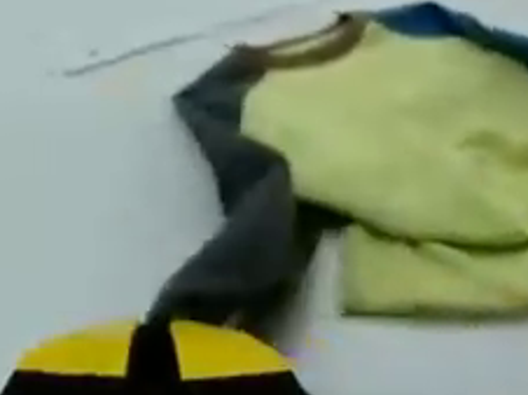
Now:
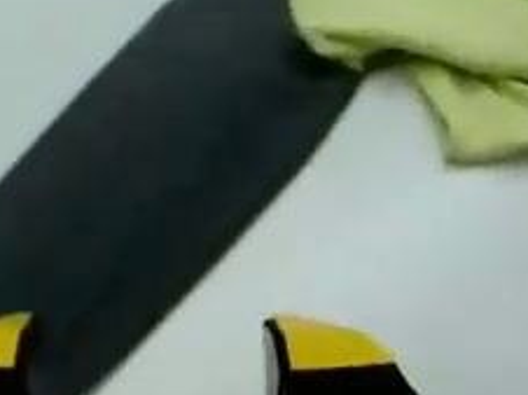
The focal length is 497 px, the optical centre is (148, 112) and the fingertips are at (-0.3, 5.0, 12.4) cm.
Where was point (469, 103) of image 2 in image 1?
[379, 259]
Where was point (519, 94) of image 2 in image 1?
[433, 254]
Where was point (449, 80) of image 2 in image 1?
[366, 235]
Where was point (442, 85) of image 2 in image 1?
[358, 239]
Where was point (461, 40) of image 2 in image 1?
[384, 201]
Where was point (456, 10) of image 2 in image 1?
[392, 164]
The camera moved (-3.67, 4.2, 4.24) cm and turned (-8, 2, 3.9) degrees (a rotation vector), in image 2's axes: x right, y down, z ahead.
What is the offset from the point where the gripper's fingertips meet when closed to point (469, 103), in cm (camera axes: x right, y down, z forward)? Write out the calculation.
Match in image 1: (379, 259)
Lens distortion: too large to triangulate
Depth by eye ≈ 20.7 cm
Right of the camera ≈ 15.7 cm
Down from the camera ≈ -0.5 cm
Offset = (right, down, depth) - fingertips = (15.7, -0.5, 20.7) - (-0.3, 5.0, 12.4) = (16.0, -5.5, 8.3) cm
Would the fingertips close on that exact spot? no
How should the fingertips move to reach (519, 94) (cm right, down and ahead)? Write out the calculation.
Match in image 1: (433, 254)
Lens distortion: too large to triangulate
Depth by eye ≈ 19.7 cm
Right of the camera ≈ 18.5 cm
Down from the camera ≈ -0.9 cm
Offset = (right, down, depth) - fingertips = (18.5, -0.9, 19.7) - (-0.3, 5.0, 12.4) = (18.8, -5.9, 7.3) cm
Would the fingertips close on that exact spot? no
